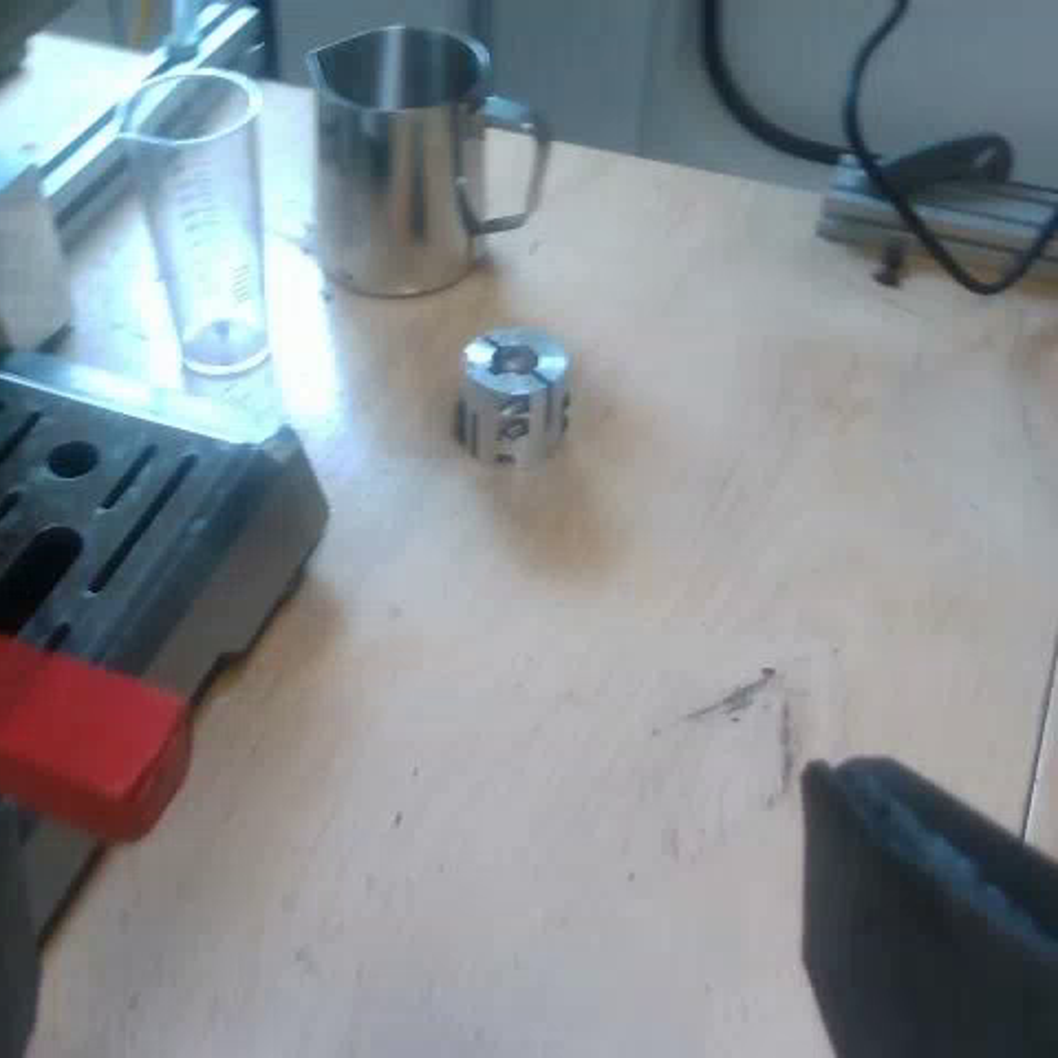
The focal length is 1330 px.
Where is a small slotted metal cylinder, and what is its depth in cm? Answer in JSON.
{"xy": [512, 397], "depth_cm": 50.2}
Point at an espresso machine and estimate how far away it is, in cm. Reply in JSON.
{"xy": [89, 530], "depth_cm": 43.5}
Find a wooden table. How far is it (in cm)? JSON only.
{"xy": [640, 662], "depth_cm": 45.9}
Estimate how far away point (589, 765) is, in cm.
43.3
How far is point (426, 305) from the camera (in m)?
0.599
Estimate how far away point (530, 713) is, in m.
0.447
